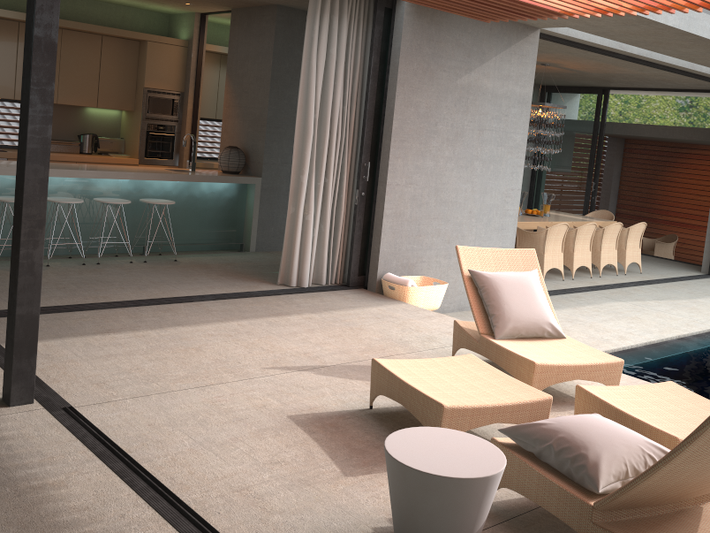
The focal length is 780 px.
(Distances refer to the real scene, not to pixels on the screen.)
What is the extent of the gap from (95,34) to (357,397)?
7196 mm

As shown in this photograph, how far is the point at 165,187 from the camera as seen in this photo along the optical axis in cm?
867

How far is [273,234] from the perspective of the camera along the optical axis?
957cm

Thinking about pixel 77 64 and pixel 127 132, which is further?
pixel 127 132

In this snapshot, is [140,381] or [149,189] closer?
[140,381]

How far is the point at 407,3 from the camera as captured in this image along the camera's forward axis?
7401mm

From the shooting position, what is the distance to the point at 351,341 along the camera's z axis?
600 cm

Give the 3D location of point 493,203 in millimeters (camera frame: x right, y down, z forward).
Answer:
(1568, -713, 8834)

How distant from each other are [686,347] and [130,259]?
5.87 metres

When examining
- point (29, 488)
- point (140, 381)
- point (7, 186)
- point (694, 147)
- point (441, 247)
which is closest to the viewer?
point (29, 488)

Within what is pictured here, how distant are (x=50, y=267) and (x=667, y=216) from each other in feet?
50.6

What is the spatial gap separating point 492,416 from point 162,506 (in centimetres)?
171

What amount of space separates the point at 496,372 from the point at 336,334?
1834mm

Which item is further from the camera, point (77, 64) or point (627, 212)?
point (627, 212)

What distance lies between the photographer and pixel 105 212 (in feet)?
26.3

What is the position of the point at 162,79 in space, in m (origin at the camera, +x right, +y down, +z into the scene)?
(-2.61, -2.51, 10.36)

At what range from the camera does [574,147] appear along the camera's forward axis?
16.3m

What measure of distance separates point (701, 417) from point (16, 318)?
11.8 ft

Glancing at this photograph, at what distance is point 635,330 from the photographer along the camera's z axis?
8.77 metres

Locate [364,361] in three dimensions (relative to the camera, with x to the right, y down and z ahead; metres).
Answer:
(0.06, 0.66, 5.54)

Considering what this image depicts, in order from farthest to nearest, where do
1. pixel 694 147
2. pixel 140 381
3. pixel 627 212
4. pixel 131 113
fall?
1. pixel 627 212
2. pixel 694 147
3. pixel 131 113
4. pixel 140 381

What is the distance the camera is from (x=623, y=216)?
19631 mm

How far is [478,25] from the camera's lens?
26.6 ft
